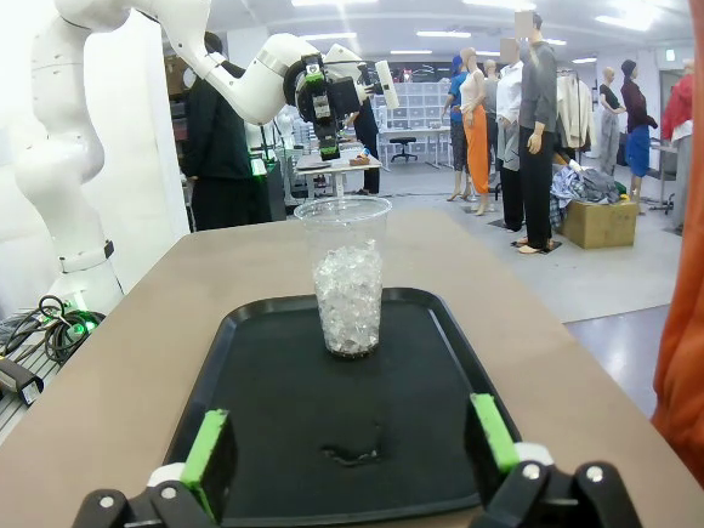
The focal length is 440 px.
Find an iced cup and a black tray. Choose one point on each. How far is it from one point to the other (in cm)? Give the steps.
Iced cup: pixel (344, 227), depth ~ 38.0 cm
Black tray: pixel (304, 406), depth ~ 35.7 cm
Difference in the image plane ~ 15.4 cm
Depth difference = 38.0 - 35.7 = 2.3 cm
Total distance = sqrt(difference in the image plane**2 + depth difference**2) = sqrt(15.4**2 + 2.3**2) = 15.6 cm
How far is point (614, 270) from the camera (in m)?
2.52
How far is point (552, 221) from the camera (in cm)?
322.0
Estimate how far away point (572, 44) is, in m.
5.04
